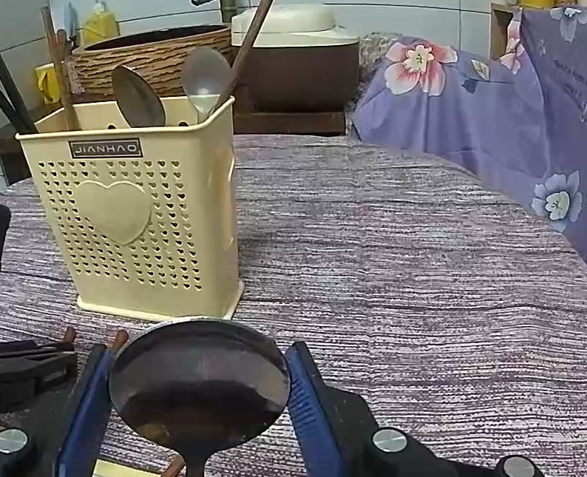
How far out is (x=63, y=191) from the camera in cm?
27.9

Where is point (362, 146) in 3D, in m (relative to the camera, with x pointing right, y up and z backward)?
(0.097, 0.125, -0.613)

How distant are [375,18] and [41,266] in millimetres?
1084

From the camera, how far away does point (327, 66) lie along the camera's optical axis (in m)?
0.748

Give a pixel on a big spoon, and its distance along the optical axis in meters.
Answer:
(198, 390), 0.096 meters

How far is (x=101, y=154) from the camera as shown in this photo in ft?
0.845

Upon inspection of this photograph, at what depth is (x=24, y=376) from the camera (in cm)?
16.9

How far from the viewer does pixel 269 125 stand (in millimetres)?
810

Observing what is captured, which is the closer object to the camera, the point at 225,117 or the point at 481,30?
the point at 225,117

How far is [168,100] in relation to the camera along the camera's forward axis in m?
0.305

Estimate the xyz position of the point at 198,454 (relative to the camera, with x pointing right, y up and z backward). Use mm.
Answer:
(-21, -51, -97)

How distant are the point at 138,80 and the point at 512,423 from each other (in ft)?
1.064

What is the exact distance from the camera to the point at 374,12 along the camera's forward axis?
1.126m

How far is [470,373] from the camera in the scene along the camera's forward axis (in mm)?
278

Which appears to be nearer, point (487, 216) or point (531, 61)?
point (487, 216)

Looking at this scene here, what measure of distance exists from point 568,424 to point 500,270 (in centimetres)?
16.3

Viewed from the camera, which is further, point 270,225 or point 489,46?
point 489,46

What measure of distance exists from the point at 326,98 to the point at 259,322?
56.1 cm
